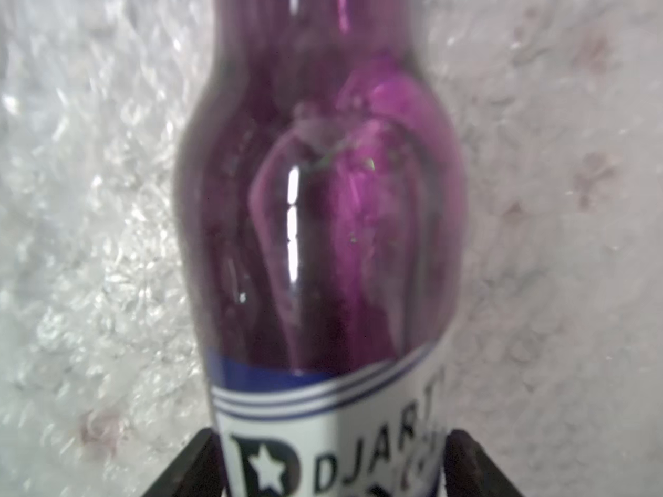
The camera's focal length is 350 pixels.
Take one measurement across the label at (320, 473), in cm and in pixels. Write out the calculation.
Real size ≈ 4.6 cm
Endpoints: (229, 491), (442, 451)
Size in the image = √((442 - 229)² + (491 - 451)²) = 217 px
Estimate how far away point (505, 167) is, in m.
0.107
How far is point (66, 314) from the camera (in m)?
0.097
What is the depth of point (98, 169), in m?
0.088
